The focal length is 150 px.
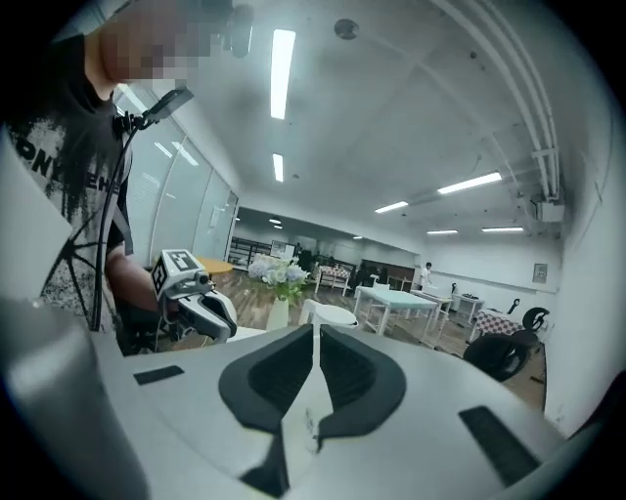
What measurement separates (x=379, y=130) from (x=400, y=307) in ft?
10.144

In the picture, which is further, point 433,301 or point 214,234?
point 214,234

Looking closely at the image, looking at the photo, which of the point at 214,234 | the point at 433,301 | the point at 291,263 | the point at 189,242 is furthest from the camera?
the point at 214,234

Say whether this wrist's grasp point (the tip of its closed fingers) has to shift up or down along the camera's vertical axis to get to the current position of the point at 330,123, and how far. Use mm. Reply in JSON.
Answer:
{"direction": "up", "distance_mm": 2553}

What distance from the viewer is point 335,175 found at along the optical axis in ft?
13.937

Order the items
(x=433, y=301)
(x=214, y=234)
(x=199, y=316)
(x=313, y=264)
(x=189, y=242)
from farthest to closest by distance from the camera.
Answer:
(x=313, y=264), (x=214, y=234), (x=433, y=301), (x=189, y=242), (x=199, y=316)

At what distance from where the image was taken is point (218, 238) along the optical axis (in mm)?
3587

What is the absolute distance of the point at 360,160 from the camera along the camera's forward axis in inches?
129.37

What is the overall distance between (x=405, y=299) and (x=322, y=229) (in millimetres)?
3908

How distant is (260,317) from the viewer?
2.144m

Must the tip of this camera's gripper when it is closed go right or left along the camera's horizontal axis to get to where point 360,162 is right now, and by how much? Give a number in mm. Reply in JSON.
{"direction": "right", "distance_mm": 1166}

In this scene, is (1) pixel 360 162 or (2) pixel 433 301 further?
(1) pixel 360 162

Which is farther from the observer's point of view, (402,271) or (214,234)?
(402,271)

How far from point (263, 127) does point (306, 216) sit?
296.2cm

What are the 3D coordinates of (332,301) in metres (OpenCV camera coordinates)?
(0.449, 1.300, 3.754)

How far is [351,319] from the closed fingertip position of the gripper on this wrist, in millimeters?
390

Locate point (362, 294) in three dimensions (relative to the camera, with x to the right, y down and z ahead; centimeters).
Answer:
(84.1, 75.8, 250.5)

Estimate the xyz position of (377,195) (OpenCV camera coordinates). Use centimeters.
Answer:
(219.9, -198.7, 483.9)

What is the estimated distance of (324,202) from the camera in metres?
5.083

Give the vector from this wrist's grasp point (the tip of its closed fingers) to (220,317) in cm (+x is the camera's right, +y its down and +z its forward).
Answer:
(-13.9, 5.0, 9.0)

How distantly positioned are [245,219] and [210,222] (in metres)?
2.282

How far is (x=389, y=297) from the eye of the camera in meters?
2.019

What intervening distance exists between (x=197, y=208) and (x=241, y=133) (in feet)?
7.058

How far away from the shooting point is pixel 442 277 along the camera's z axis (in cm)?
463.3

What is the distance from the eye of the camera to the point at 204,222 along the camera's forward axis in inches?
105.36

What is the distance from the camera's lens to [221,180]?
9.508 ft

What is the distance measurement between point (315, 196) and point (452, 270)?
5.747 metres
